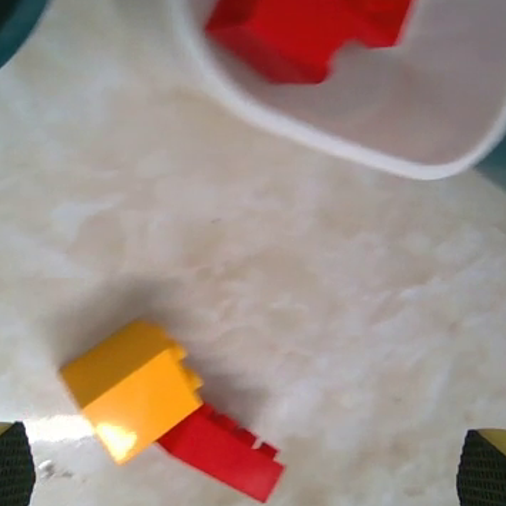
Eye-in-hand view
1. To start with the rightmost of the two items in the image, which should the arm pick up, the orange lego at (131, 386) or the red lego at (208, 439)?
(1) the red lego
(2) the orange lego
(1) the red lego
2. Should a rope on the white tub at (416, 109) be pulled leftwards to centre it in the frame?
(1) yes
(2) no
(1) yes
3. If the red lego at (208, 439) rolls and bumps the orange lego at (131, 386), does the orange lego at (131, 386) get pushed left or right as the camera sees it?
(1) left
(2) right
(1) left
